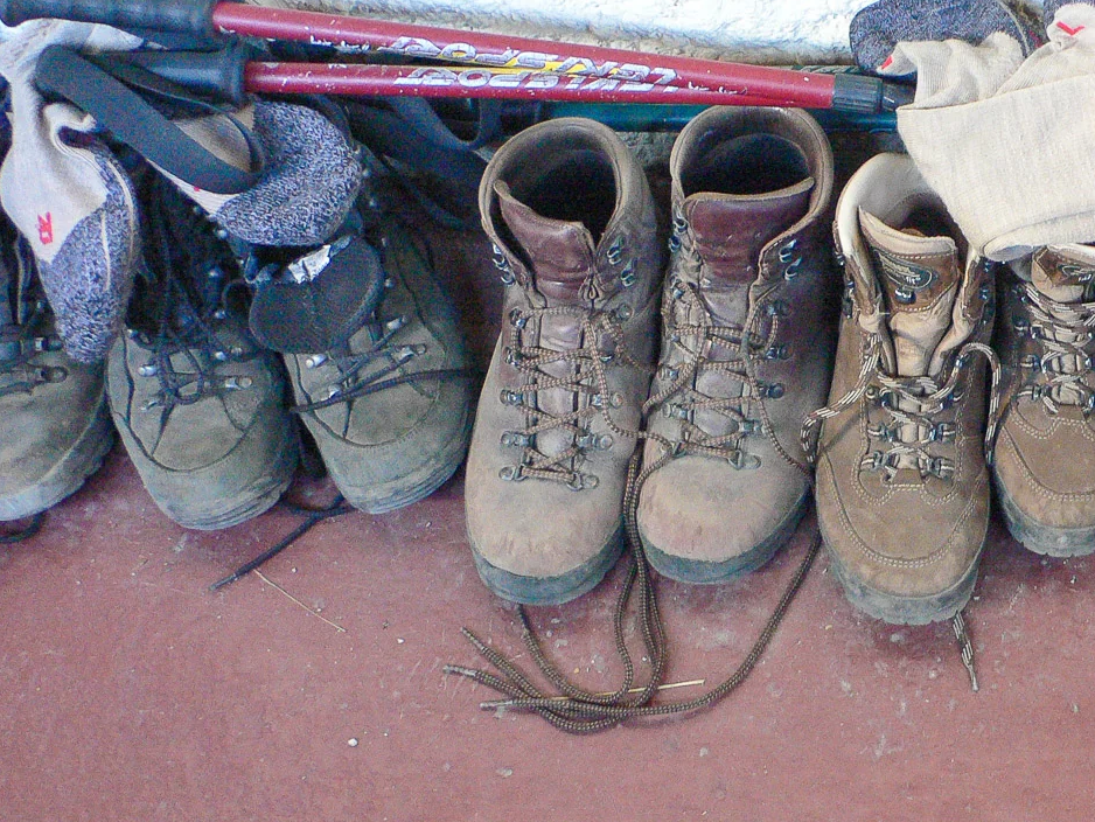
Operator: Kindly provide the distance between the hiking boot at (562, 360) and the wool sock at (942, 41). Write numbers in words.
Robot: twelve inches
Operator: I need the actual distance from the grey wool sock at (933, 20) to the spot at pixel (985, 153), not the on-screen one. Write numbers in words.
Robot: four inches
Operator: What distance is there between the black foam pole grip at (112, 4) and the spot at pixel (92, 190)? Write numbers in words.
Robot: four inches
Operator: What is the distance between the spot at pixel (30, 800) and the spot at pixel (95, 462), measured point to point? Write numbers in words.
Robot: nine inches
